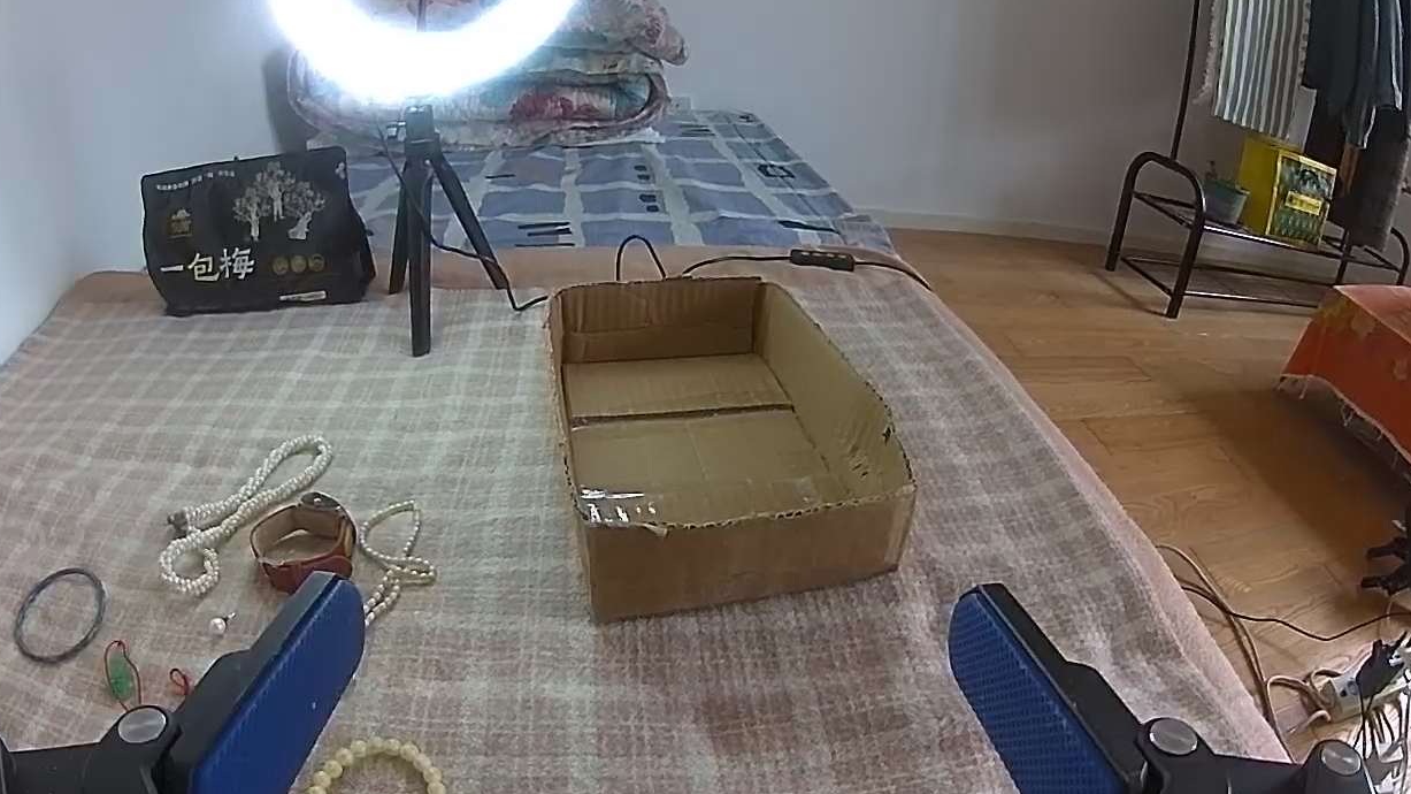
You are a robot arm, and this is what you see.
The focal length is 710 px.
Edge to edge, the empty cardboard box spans 0.19 meters.
